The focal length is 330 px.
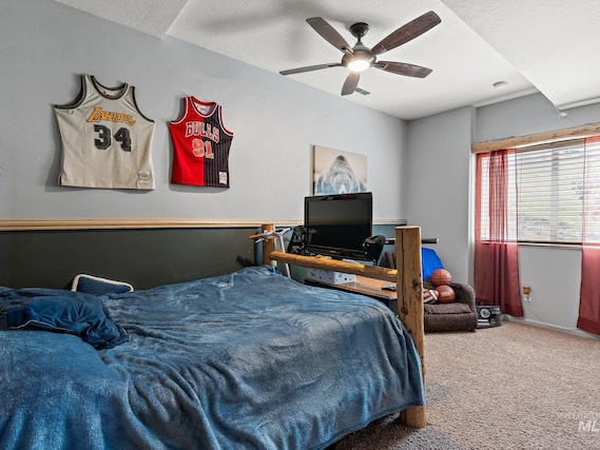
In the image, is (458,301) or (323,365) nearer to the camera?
(323,365)

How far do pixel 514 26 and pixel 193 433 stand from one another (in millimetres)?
2788

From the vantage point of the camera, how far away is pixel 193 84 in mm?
2726

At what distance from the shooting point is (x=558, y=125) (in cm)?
353

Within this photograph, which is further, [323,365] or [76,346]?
[323,365]

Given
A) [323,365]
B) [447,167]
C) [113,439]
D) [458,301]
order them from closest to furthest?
[113,439] → [323,365] → [458,301] → [447,167]

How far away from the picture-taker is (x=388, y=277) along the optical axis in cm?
191

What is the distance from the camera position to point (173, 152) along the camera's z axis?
103 inches

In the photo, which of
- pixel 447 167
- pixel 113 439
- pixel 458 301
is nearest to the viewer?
pixel 113 439

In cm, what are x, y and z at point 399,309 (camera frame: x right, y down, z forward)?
(56, 47, 186)

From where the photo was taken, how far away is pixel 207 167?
2780 mm

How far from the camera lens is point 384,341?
1731 mm

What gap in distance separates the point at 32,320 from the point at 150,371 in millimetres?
514

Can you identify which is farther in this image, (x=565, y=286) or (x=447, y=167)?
(x=447, y=167)

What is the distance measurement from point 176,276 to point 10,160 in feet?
4.24

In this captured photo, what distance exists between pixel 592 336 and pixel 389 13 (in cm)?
355

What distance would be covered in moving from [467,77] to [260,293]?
116 inches

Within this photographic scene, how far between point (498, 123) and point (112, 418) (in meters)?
4.57

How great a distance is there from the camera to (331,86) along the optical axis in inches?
140

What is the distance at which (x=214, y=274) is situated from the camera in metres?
2.86

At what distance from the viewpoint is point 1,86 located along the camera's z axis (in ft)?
6.40

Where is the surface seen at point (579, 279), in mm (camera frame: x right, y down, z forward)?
(2838, 557, 3385)

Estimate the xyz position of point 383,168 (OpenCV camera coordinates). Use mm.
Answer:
(1113, -763, 4427)
